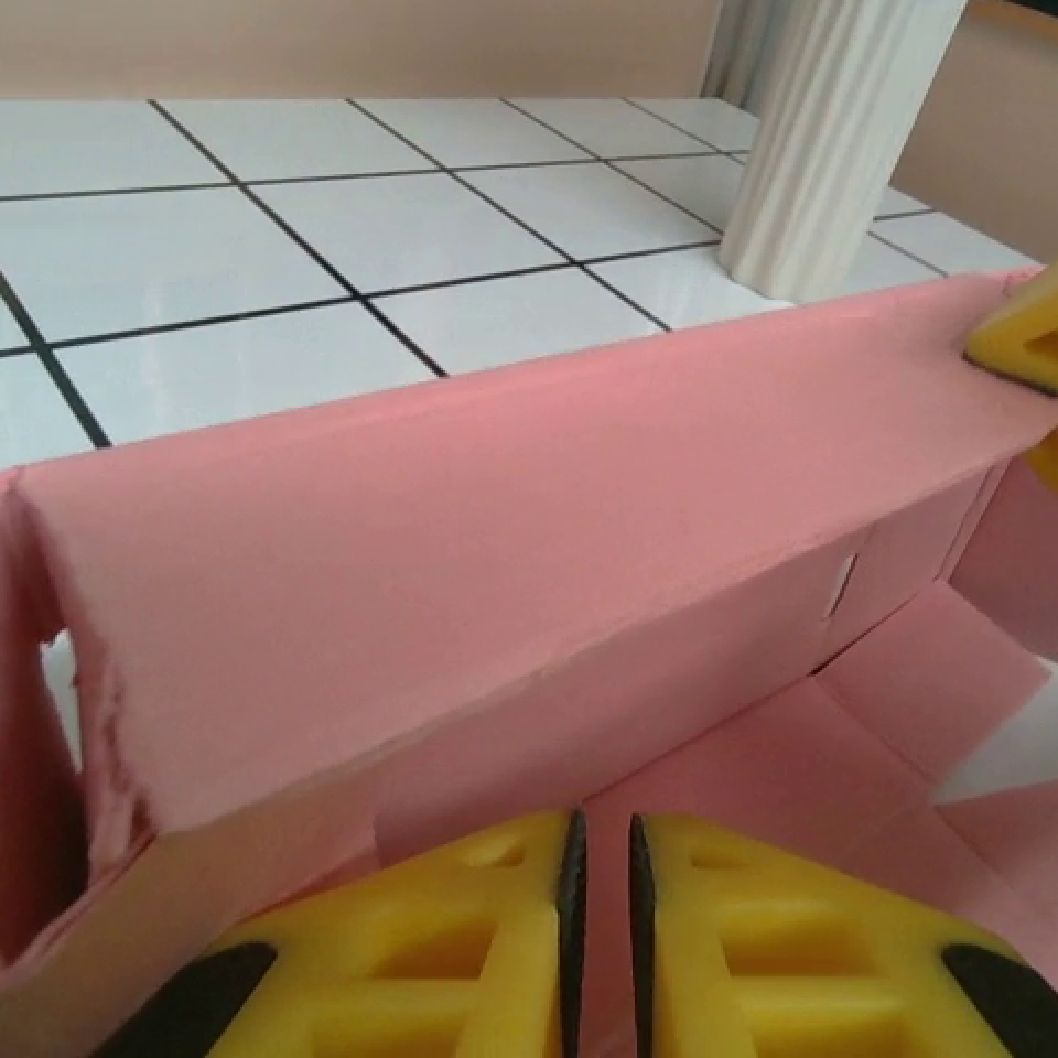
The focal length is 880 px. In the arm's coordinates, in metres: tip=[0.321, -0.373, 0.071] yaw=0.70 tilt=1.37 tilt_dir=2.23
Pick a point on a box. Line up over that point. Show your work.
Box: at (512, 554)
Where the gripper would land: (608, 851)
Offset right in the picture: about -0.017 m
Offset up in the picture: about 0.005 m
Picture right, in the arm's axes = (cos(yaw), sin(yaw)) = (cos(0.70), sin(0.70)) = (0.765, 0.644)
Picture up, in the arm's axes = (-sin(yaw), cos(yaw)) = (-0.644, 0.765)
Move = offset right * picture right + offset up * picture up = -0.017 * (0.765, 0.644) + 0.005 * (-0.644, 0.765) = (-0.016, -0.007) m
Goal = tip + move = (0.321, -0.373) + (-0.016, -0.007) = (0.305, -0.380) m
Length of the move = sqrt((-0.016)^2 + (-0.007)^2) = 0.017 m
Lined up before the move (within 0.02 m)? 0.017 < 0.02, so yes
